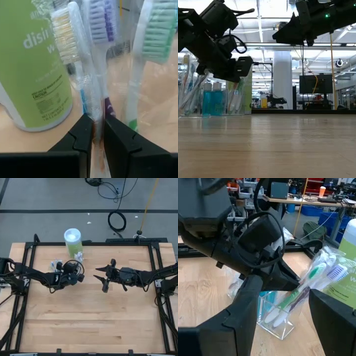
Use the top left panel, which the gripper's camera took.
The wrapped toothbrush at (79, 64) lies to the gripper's left.
